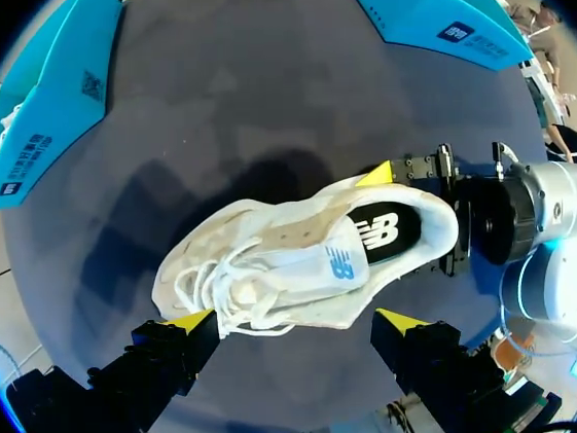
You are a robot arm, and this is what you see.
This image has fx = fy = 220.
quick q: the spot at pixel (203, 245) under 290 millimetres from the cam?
yes
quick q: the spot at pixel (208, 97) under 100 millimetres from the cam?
no
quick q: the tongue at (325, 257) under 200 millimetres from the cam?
yes
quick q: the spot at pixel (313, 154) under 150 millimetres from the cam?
no
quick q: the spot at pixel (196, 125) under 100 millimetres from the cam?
no
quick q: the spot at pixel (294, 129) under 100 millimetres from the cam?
no
